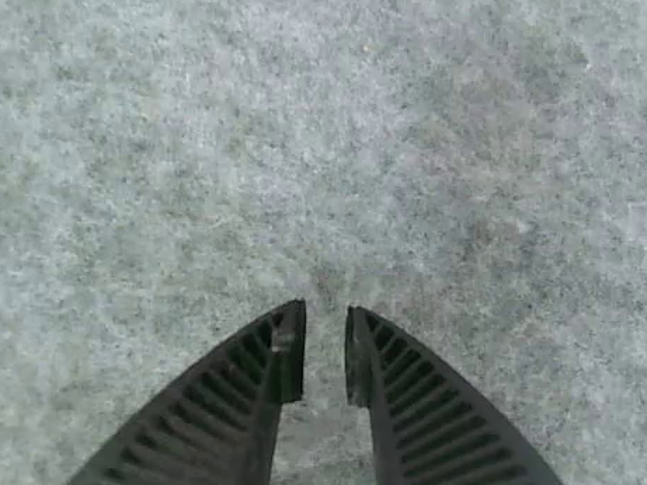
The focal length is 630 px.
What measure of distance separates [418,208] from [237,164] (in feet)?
0.149

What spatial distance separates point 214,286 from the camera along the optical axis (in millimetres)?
148

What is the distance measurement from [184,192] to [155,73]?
3.0 cm

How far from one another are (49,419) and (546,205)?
127 mm

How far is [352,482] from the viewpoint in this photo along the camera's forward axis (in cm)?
14.6

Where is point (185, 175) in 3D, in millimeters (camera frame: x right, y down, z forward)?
(-32, -16, 150)

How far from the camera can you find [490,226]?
0.522ft

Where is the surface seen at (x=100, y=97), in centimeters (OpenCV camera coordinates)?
(-5.1, -3.4, 15.0)

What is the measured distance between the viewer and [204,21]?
0.156 meters

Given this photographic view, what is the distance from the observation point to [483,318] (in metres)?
0.156

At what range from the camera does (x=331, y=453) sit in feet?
0.479

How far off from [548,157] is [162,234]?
0.100m

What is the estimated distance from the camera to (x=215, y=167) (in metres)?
0.151

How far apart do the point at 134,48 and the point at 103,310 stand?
0.202 feet

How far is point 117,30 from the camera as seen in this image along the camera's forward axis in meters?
0.153

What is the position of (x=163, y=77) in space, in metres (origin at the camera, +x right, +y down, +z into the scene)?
(-0.038, -0.039, 0.153)

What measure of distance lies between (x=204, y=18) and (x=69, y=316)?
7.6 centimetres

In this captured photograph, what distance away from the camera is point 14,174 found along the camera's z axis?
0.145 meters
